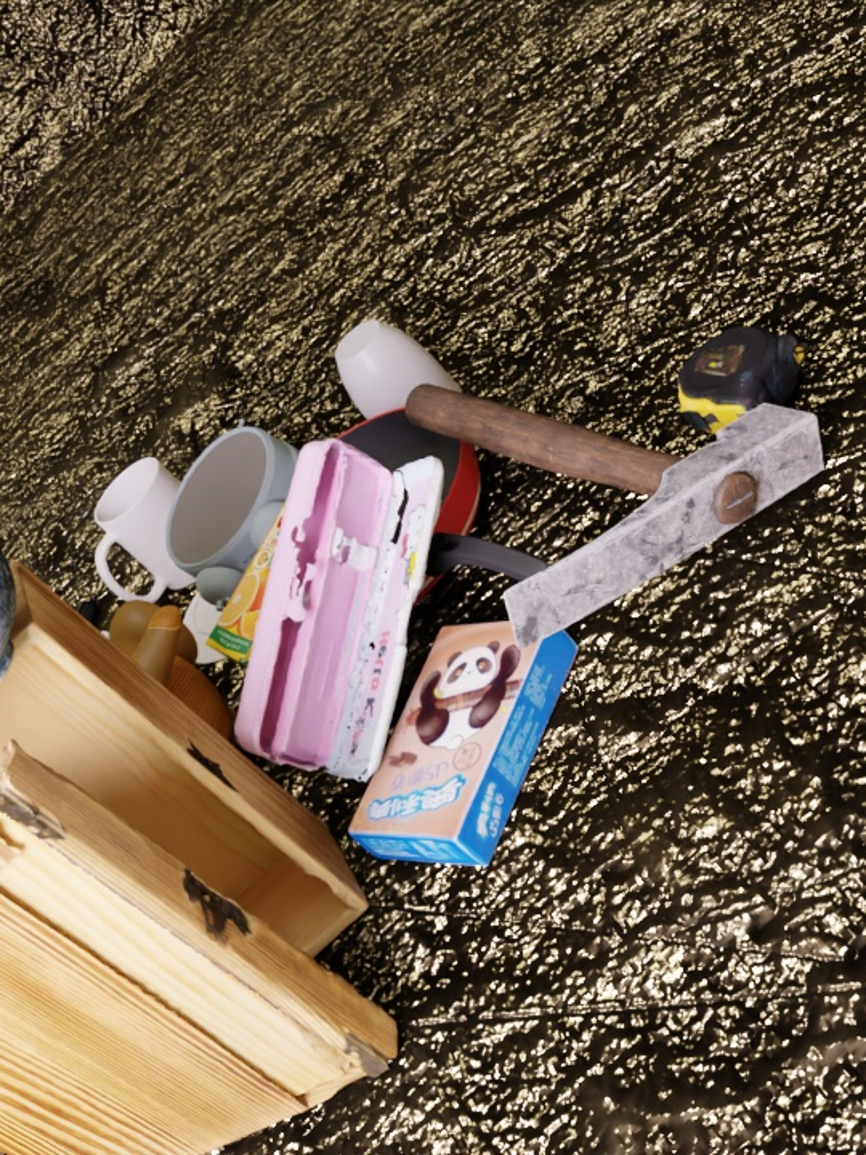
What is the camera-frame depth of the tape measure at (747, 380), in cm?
89.7
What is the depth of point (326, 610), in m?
0.848
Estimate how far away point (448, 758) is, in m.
0.839
